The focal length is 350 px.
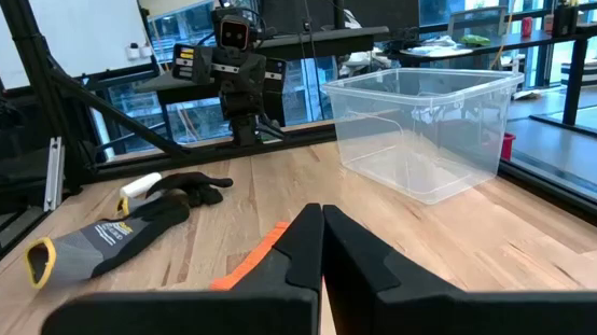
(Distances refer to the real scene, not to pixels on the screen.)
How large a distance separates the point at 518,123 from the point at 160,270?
12.173ft

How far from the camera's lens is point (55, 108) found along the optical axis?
65.6 cm

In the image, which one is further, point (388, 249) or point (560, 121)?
point (560, 121)

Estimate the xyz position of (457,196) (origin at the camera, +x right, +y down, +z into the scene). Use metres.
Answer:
(0.216, 0.039, 0.479)

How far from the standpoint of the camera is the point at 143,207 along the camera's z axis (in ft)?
1.667

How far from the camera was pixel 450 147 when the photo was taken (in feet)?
1.470

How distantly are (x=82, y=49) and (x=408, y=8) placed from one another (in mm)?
2992

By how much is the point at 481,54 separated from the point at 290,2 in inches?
53.20

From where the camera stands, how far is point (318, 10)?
2530 millimetres

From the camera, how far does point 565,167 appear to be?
2.363m

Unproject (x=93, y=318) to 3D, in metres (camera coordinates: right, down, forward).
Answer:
(-0.020, 0.015, 0.034)

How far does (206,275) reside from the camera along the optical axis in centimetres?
38.9

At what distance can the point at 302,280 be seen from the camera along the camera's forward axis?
0.201 ft

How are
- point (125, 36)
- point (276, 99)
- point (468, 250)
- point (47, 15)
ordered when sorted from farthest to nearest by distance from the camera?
1. point (125, 36)
2. point (47, 15)
3. point (276, 99)
4. point (468, 250)

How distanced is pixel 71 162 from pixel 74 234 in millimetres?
335

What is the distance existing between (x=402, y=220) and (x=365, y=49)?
30.01 inches

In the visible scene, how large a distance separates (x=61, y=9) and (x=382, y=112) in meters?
2.928

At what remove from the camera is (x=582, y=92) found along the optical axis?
3.854 metres

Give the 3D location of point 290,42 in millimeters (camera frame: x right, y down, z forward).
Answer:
(-25, -372, 1024)

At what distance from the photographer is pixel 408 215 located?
45.1 cm

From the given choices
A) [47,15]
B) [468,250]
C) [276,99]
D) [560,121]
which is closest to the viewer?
[468,250]

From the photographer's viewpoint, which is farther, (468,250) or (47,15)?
(47,15)

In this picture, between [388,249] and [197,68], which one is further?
[197,68]
